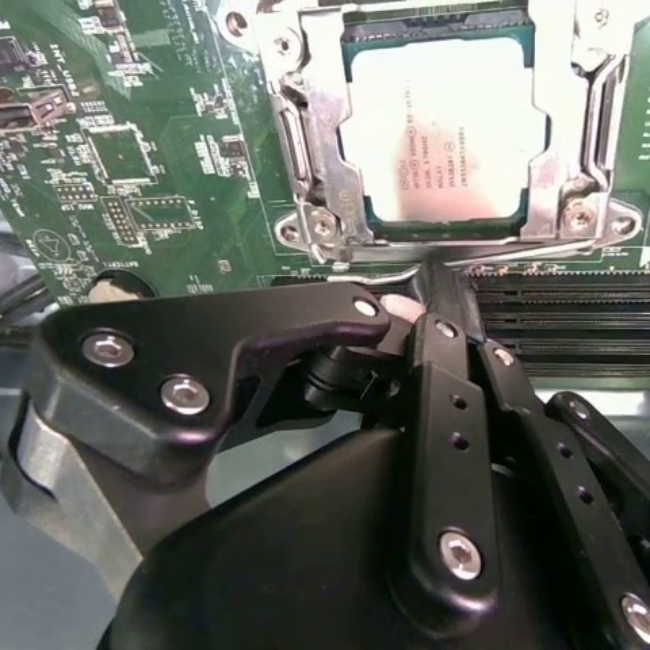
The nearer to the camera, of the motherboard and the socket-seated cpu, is the socket-seated cpu.
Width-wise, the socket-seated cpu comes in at 0.047 meters.
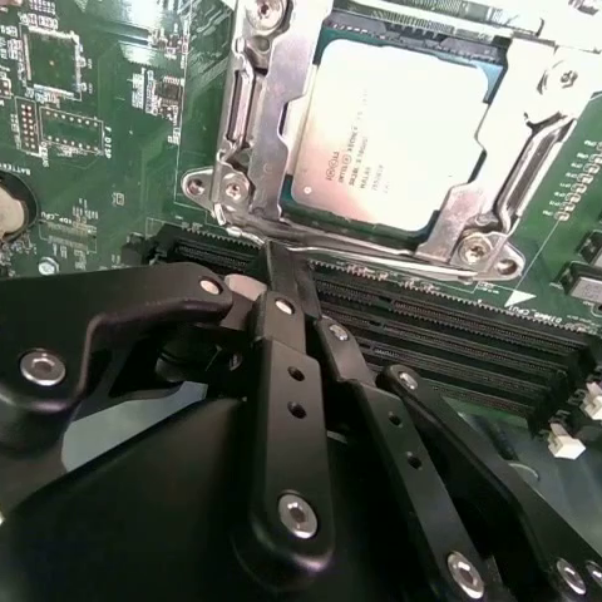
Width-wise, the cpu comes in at 0.044 meters.
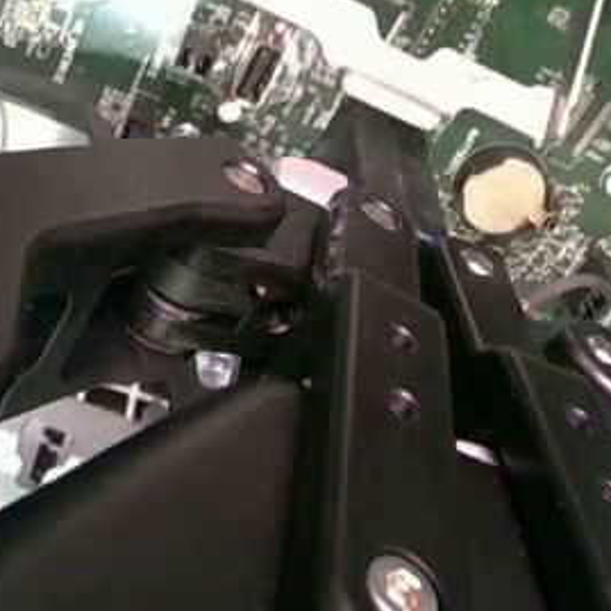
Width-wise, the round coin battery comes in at 0.021 meters.
